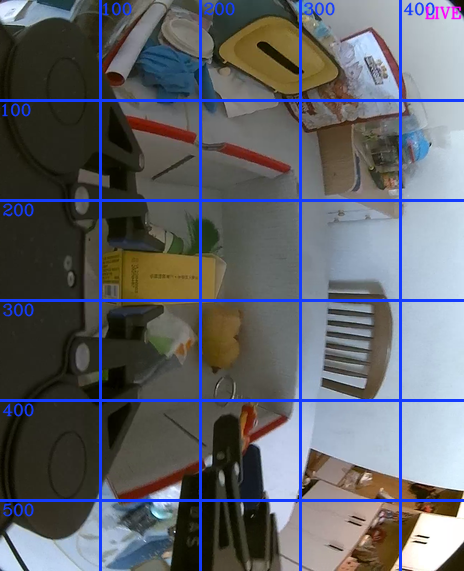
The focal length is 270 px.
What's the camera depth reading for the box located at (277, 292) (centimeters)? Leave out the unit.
27.4
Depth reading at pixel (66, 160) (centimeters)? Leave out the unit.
5.1
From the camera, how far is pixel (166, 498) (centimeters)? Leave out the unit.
25.7
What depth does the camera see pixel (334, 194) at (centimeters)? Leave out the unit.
50.6
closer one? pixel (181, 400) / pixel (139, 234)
pixel (139, 234)
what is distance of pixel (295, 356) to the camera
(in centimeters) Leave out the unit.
26.1
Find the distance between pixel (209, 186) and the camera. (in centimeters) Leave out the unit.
29.8
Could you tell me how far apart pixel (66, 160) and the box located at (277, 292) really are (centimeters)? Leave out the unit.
24.6
